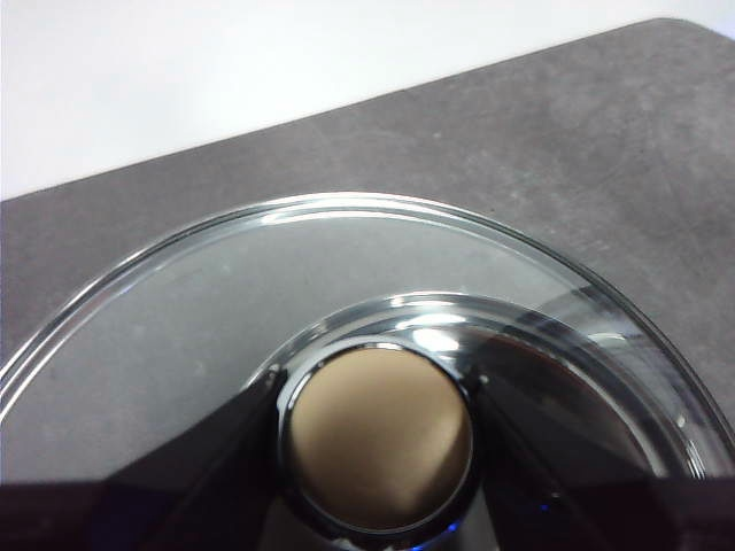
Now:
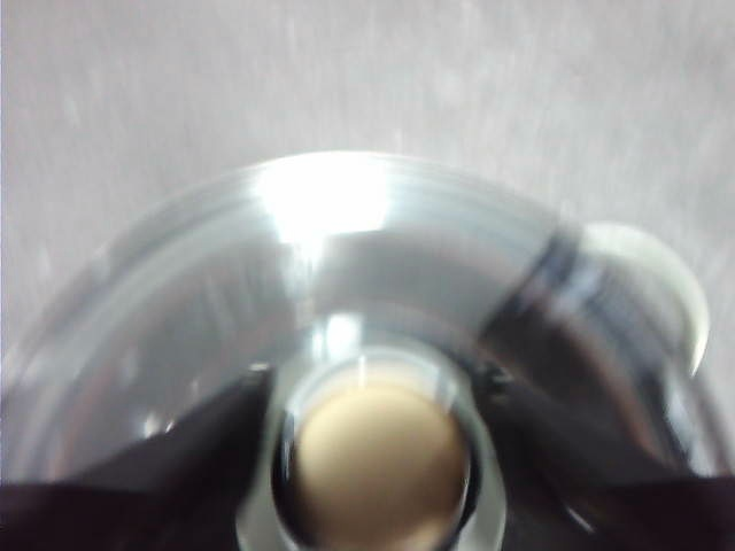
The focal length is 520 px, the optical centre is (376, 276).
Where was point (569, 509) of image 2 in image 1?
on the gripper
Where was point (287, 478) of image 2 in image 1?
on the gripper
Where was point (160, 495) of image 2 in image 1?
on the gripper
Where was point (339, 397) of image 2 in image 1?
moved
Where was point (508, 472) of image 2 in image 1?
on the gripper
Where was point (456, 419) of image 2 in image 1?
on the gripper
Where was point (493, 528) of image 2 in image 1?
on the gripper
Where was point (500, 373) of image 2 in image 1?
on the gripper
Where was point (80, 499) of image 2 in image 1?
on the gripper
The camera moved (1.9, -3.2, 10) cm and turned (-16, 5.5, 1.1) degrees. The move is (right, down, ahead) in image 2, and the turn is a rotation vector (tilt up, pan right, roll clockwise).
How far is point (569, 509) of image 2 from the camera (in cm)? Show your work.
Match in image 1: it moves with the camera, so can't triangulate
Depth ≈ 5.3 cm
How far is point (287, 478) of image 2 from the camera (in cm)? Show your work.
Match in image 1: it moves with the camera, so can't triangulate
Depth ≈ 9.1 cm
